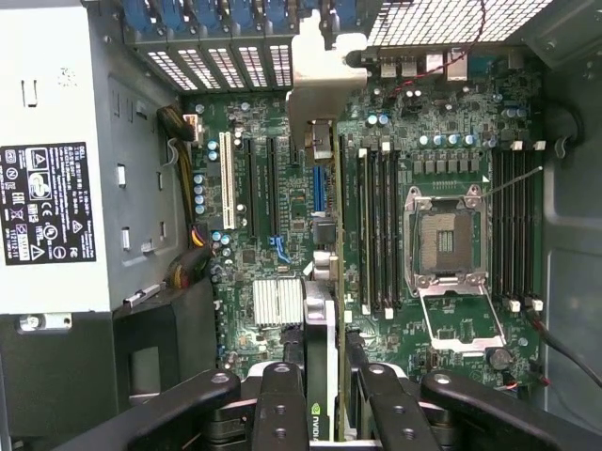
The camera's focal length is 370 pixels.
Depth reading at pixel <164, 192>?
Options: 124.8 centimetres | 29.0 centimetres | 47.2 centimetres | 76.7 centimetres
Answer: 29.0 centimetres
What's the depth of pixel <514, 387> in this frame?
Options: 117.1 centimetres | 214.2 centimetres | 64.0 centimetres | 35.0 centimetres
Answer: 35.0 centimetres
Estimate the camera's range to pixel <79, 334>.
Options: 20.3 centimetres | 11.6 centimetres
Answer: 20.3 centimetres
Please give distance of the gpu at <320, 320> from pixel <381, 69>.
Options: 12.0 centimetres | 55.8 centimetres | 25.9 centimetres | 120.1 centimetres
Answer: 25.9 centimetres
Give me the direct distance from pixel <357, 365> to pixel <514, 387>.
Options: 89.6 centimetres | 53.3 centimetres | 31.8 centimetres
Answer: 31.8 centimetres
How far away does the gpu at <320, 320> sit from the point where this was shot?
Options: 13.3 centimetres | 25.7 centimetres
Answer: 13.3 centimetres
